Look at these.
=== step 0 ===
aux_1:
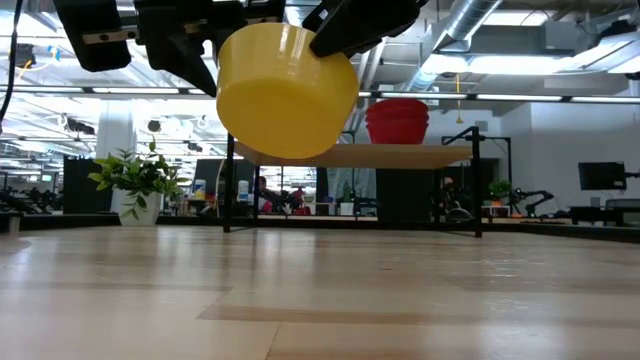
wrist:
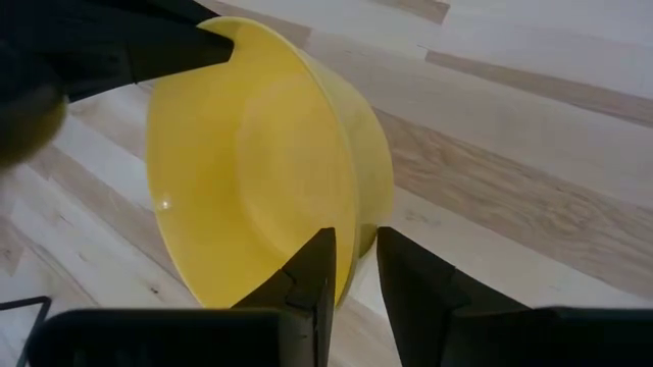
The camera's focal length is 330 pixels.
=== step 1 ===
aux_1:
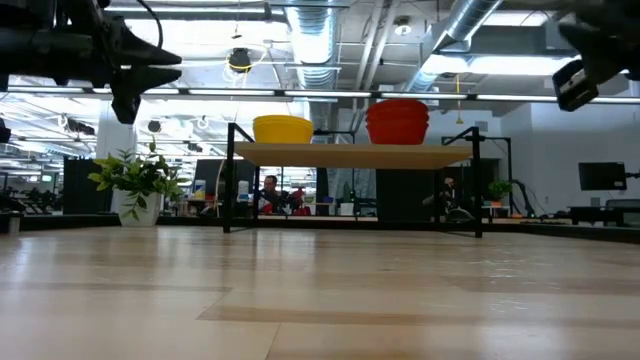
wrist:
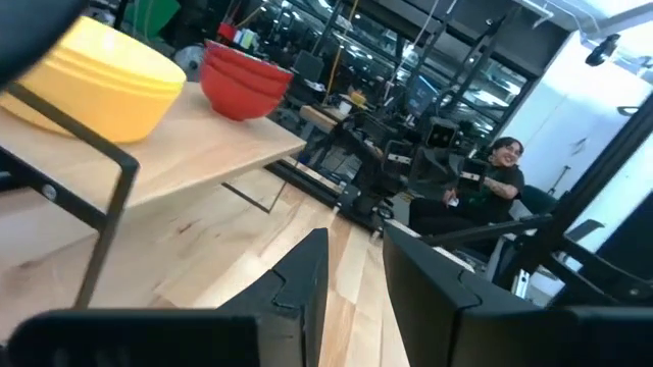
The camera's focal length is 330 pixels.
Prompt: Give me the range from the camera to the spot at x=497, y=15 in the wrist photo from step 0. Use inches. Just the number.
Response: 8.7

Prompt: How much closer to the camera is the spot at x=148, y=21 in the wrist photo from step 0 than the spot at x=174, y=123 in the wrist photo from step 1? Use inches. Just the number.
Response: 8.9

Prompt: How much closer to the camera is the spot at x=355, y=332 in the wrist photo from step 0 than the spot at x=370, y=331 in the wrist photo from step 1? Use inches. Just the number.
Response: 8.2

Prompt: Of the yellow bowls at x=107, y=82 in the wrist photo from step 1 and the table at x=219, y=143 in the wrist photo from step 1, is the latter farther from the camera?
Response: yep

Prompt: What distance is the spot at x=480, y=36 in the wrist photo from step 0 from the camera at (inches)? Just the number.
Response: 8.9

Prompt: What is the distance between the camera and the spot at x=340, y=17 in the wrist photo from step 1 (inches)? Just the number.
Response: 163.0

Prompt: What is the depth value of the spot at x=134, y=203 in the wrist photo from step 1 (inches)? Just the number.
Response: 7.5

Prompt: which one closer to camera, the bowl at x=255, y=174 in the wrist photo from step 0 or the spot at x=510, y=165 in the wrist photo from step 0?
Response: bowl at x=255, y=174 in the wrist photo from step 0

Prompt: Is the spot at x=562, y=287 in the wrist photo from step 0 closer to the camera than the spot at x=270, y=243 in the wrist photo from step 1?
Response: yep

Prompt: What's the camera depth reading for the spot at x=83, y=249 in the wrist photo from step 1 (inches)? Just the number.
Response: 12.8

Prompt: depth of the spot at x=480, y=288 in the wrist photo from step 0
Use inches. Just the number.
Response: 2.6

